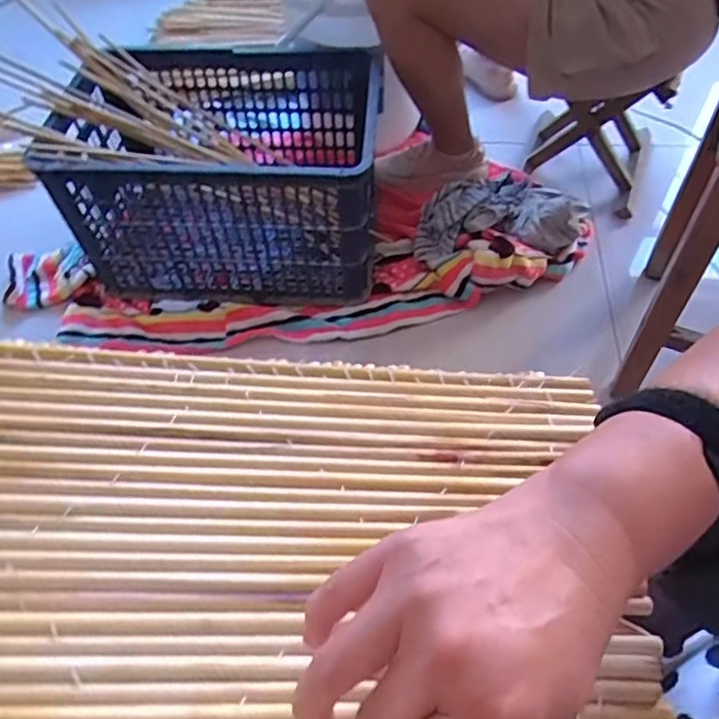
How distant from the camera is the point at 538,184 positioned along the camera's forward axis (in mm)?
1099

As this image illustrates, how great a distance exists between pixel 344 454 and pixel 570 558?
0.516ft

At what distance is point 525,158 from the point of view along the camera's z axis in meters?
1.155

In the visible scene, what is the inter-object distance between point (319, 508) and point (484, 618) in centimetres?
14.6

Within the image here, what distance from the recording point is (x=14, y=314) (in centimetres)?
104.4

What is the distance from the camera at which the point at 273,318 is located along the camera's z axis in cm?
97.0

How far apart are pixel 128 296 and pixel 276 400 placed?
2.485ft

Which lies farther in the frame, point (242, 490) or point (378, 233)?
point (378, 233)

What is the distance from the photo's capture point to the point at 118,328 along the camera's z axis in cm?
98.4

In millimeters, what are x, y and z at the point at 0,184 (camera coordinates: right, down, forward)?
(-751, -366, 1228)

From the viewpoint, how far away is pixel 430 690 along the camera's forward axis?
0.189 meters

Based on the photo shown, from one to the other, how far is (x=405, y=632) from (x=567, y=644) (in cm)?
5.4

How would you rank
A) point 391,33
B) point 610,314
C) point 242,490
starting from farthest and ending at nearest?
point 610,314 → point 391,33 → point 242,490

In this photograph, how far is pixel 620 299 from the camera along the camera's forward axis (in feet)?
3.371

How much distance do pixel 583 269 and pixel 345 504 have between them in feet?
2.696

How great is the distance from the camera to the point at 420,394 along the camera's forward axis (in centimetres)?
37.7

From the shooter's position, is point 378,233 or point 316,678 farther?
point 378,233

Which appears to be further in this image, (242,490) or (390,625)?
(242,490)

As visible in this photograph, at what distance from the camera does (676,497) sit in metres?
0.233

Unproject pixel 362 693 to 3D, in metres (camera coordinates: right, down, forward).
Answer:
(0.001, 0.116, 0.204)

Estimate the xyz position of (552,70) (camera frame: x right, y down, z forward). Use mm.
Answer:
(280, -419, 850)

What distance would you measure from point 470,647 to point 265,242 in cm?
80.6

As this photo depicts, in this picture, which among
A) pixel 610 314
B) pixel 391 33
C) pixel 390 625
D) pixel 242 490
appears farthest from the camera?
pixel 610 314
